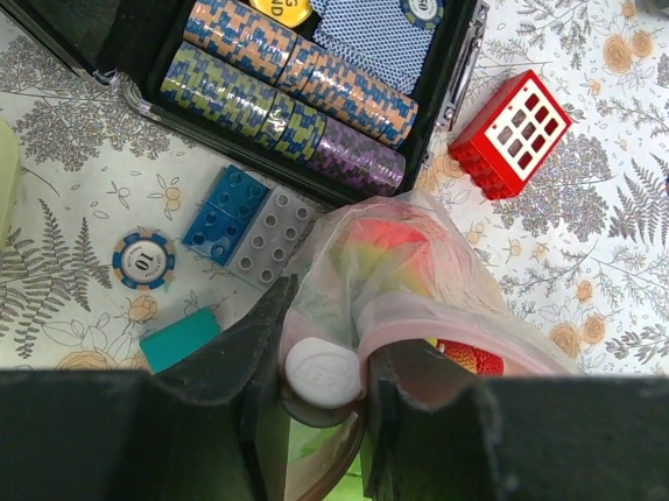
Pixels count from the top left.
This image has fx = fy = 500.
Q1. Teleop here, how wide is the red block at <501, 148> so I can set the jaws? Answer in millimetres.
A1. 69 millimetres.

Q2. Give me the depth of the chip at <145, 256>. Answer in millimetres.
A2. 336 millimetres.

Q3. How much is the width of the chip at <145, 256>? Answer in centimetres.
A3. 4.0 centimetres.

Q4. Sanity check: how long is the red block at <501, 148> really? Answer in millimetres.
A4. 101 millimetres.

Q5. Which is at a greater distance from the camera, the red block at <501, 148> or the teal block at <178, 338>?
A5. The red block.

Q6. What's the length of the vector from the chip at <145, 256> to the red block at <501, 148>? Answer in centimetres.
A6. 29.0 centimetres.

